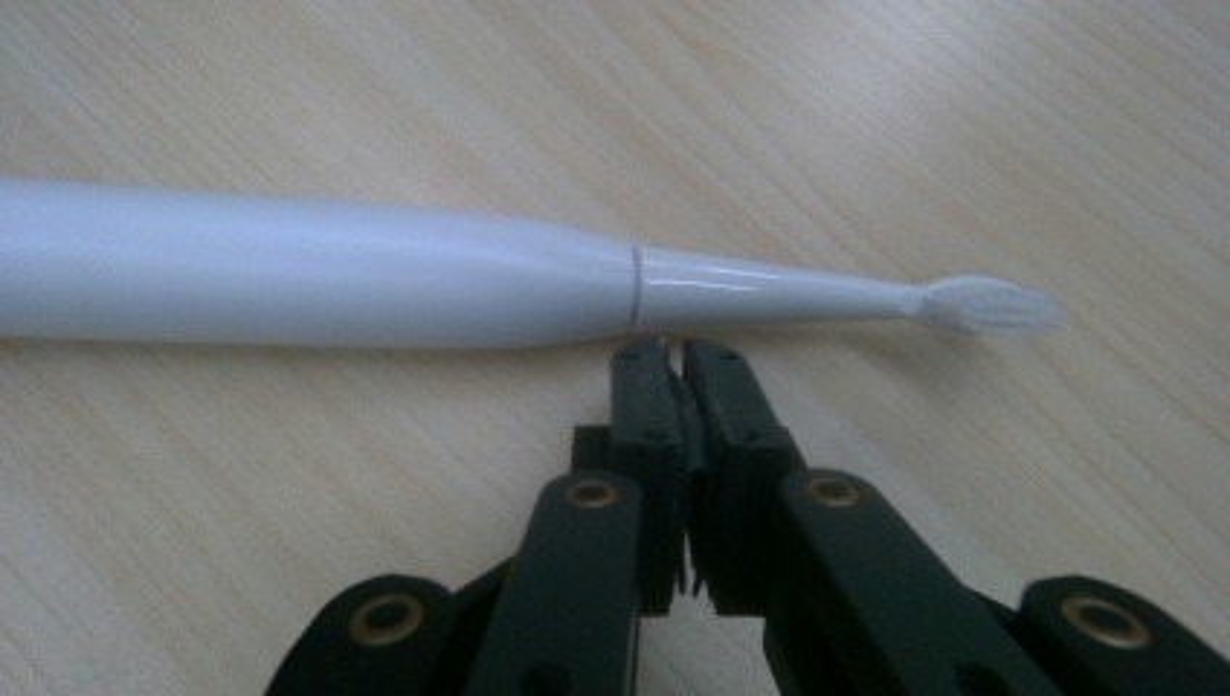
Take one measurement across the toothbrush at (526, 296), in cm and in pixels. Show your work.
Real size ~ 2.3 cm
Endpoints: (525, 347), (528, 222)
Apparent size = sqrt((528 - 525)**2 + (347 - 222)**2) = 125 px
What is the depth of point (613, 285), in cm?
10.0
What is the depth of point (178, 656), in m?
0.10
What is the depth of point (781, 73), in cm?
15.8
